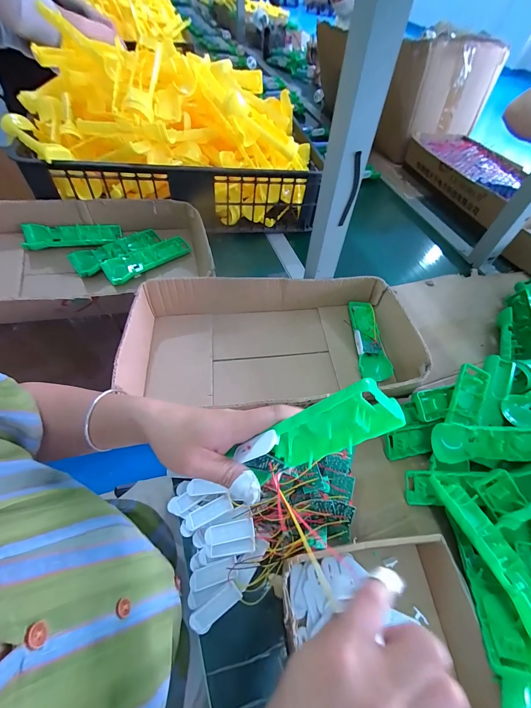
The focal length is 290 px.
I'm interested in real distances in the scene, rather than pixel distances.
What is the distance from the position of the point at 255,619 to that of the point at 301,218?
0.75 m

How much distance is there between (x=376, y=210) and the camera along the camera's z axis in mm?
1035

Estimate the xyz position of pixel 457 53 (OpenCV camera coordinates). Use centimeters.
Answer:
(56.7, -87.8, 85.7)

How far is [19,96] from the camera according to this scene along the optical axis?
0.58 metres

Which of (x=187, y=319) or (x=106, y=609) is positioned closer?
(x=106, y=609)

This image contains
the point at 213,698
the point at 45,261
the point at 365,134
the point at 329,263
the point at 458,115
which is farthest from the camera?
the point at 458,115

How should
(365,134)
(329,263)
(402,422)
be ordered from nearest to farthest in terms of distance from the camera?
(402,422)
(365,134)
(329,263)

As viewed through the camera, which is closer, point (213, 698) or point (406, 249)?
point (213, 698)

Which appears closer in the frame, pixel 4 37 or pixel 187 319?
pixel 187 319

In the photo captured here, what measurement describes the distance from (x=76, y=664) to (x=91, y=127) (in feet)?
2.29

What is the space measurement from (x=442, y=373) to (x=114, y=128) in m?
0.71

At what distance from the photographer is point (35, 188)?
0.53m

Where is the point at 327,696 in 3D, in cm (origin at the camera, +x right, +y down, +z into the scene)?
(3.4, 18.3, 14.6)

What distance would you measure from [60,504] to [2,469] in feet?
0.16

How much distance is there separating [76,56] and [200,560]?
0.83 m

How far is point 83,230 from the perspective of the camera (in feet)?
1.91

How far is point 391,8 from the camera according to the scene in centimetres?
27.2

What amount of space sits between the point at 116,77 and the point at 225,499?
69.5cm

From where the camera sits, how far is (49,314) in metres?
0.49

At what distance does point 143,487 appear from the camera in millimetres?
457

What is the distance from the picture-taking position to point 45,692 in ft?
0.53

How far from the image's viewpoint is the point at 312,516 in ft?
1.07

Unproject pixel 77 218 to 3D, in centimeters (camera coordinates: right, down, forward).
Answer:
(-35.3, -25.4, 57.5)
